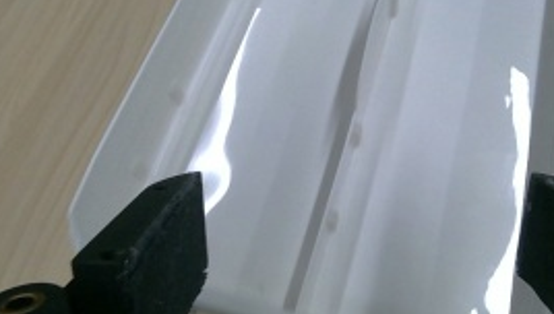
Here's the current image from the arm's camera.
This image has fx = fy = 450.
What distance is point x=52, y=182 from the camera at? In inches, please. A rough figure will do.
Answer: About 13 inches
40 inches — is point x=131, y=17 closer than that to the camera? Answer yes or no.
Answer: Yes
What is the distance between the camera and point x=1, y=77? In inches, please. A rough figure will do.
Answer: About 15 inches
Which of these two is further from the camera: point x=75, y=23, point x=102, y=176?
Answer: Point x=75, y=23
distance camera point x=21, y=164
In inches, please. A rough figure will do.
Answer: About 13 inches
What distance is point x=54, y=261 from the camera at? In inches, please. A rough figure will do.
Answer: About 12 inches
